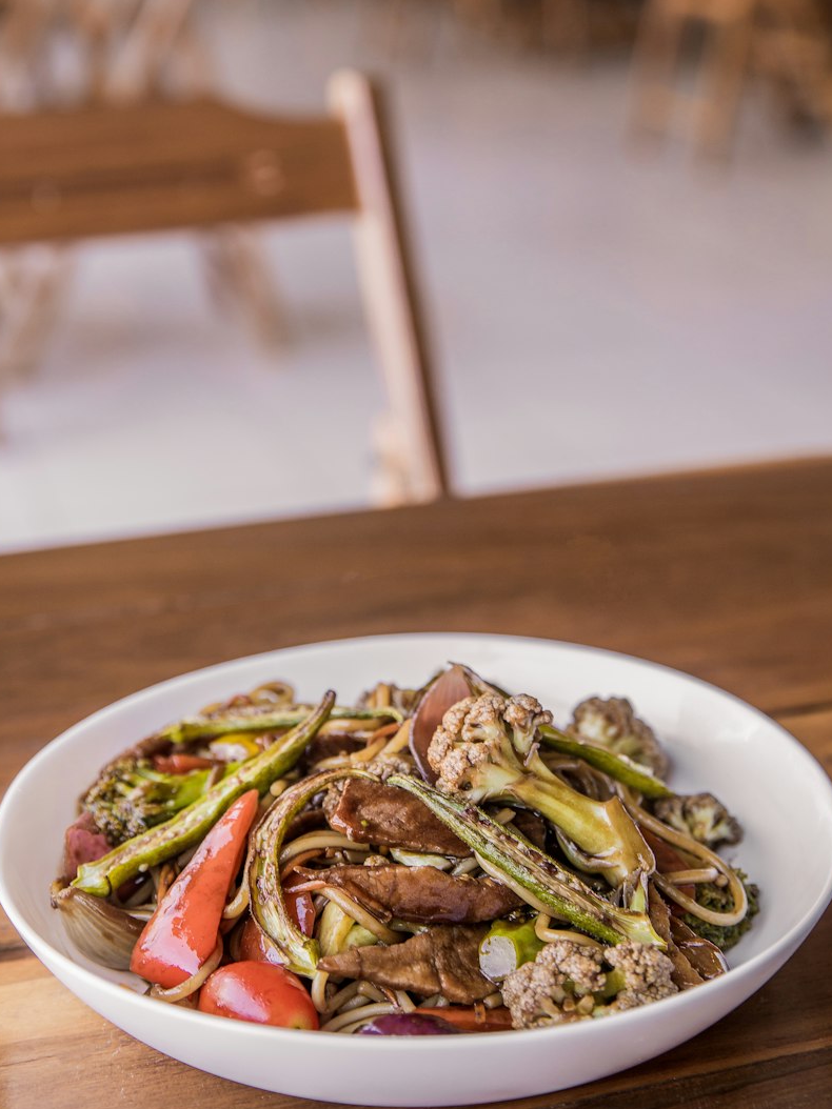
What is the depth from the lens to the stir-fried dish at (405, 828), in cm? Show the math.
Edges: (50, 890), (743, 832)
Actual size across the view ≈ 20.3 cm
Apparent size = √((743 - 50)² + (890 - 832)²) = 695 px
Focal length ≈ 1580 px
Depth = focal length × actual size / apparent size = 1580 × 20.3 / 695 = 46.1 cm
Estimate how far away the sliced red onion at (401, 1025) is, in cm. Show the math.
Edges: (357, 1029), (457, 1029)
Actual size across the view ≈ 2.7 cm
Apparent size = 457 - 357 = 100 px
Depth = focal length × actual size / apparent size = 1580 × 2.7 / 100 = 42.7 cm
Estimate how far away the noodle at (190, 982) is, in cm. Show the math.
Edges: (149, 994), (223, 943)
Actual size across the view ≈ 2.6 cm
Apparent size = √((223 - 149)² + (994 - 943)²) = 90 px
Depth = focal length × actual size / apparent size = 1580 × 2.6 / 90 = 45.6 cm
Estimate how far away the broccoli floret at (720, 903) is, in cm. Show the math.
Edges: (725, 881), (725, 953)
Actual size across the view ≈ 2.2 cm
Apparent size = 953 - 881 = 72 px
Depth = focal length × actual size / apparent size = 1580 × 2.2 / 72 = 48.3 cm
